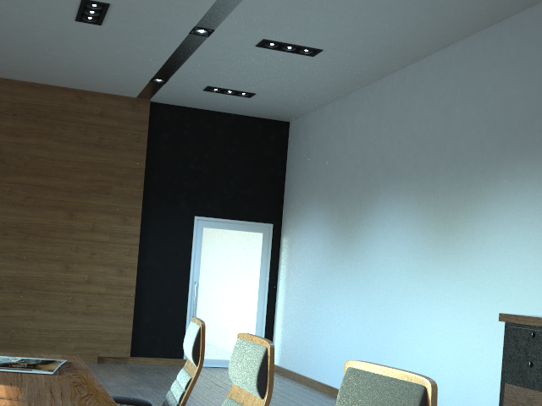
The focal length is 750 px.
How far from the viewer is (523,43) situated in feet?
20.9

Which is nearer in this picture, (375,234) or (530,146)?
(530,146)

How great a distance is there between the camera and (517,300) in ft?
19.7

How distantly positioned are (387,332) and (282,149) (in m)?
4.20

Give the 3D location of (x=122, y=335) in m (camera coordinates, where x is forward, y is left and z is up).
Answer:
(10.21, 2.06, -1.83)

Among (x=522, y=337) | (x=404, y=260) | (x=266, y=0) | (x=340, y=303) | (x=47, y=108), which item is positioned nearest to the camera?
(x=522, y=337)

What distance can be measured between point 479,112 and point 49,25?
14.0ft

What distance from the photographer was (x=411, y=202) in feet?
25.5

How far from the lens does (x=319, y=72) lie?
28.4ft

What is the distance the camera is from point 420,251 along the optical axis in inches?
294

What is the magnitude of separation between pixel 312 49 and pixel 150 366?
16.3 feet

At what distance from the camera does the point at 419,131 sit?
778 cm

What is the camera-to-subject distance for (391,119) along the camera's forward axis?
8372 millimetres

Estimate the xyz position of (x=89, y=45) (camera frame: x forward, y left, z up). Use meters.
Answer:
(8.22, 1.97, 1.70)

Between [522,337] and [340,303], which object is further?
[340,303]

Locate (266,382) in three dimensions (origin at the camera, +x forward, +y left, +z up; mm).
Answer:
(2590, 16, -631)

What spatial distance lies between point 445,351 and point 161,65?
4.56m

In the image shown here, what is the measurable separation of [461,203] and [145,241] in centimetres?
505

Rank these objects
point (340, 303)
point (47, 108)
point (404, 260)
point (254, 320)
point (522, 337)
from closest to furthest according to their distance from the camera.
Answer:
point (522, 337), point (404, 260), point (340, 303), point (47, 108), point (254, 320)

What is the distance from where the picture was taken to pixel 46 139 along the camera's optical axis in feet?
33.0

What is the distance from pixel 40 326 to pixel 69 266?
0.91 metres

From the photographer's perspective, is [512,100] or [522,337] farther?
[512,100]

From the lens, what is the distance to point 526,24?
20.9 ft
